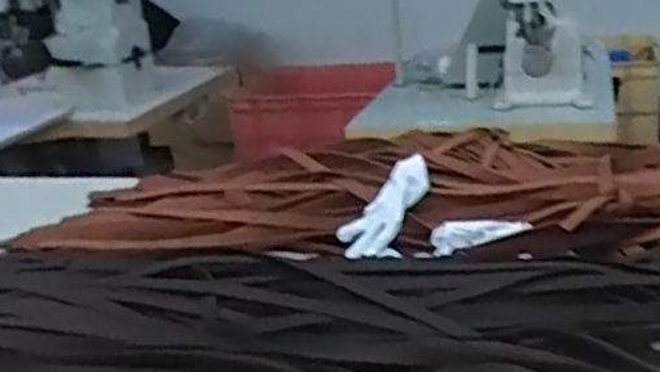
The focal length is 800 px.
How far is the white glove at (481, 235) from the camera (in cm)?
89.1
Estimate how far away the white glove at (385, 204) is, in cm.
94.3
